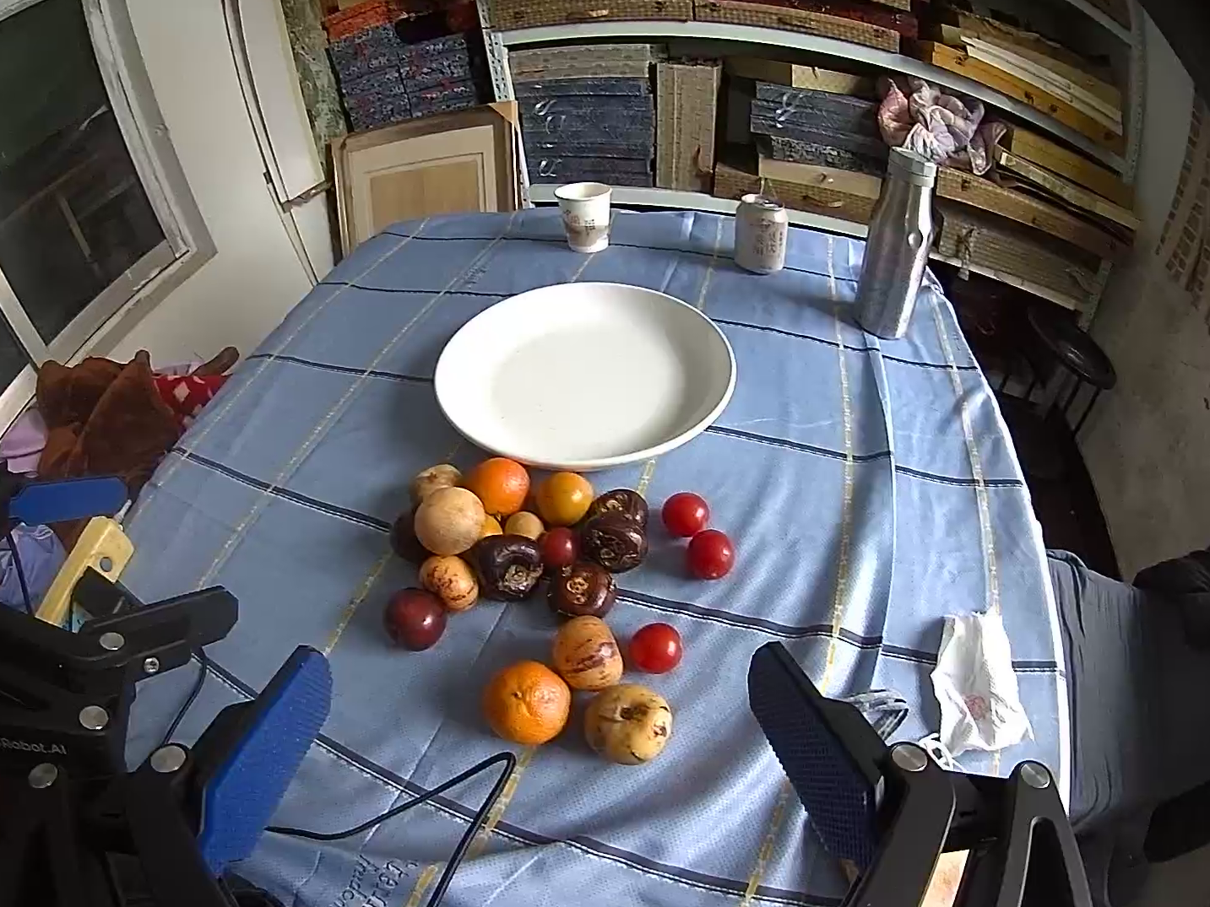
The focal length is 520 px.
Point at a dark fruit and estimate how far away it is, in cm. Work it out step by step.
Pixel: (415, 614)
Edges: (386, 605), (442, 633)
Size in the image = √((442 − 386)² + (633 − 605)²) = 63 px
Physical size ≈ 3.9 cm
Distance = focal length × physical size / size in the image = 520 × 3.9 / 63 = 32.2 cm
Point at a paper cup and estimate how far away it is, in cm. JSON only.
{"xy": [583, 203], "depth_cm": 57.3}
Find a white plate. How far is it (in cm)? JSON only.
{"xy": [579, 375], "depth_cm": 45.9}
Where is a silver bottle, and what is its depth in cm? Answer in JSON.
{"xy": [903, 218], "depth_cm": 36.4}
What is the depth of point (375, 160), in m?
1.322
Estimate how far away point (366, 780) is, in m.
0.269
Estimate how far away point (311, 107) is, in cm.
121.5
